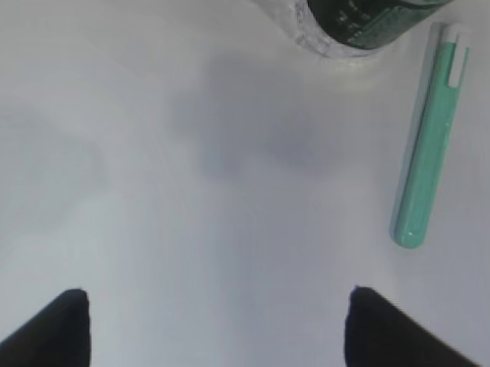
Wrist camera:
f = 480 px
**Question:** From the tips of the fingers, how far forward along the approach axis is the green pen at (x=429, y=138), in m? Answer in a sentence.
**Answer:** The forward distance from the fingertips along the gripper's pointing direction to the green pen at (x=429, y=138) is 0.165 metres.

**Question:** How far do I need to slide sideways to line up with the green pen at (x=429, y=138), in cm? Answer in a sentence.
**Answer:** The lateral shift required before the jaws line up with the green pen at (x=429, y=138) is 11.8 centimetres right.

